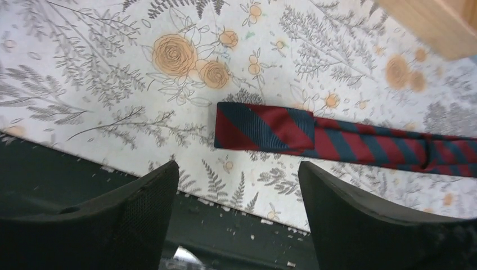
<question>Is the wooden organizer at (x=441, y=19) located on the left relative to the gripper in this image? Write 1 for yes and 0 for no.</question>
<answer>0</answer>
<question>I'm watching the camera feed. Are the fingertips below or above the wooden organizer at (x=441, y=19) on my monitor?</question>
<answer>The fingertips appear below the wooden organizer at (x=441, y=19) in the frame.</answer>
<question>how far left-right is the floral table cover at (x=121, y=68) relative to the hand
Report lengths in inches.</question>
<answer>That's 4.0 in to the left.</answer>
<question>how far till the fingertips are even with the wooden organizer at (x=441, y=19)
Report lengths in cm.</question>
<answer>22.1 cm.</answer>
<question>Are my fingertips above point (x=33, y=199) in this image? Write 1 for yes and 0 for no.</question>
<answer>1.</answer>
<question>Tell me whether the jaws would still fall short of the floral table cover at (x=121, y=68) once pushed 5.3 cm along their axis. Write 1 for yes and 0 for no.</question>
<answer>1</answer>
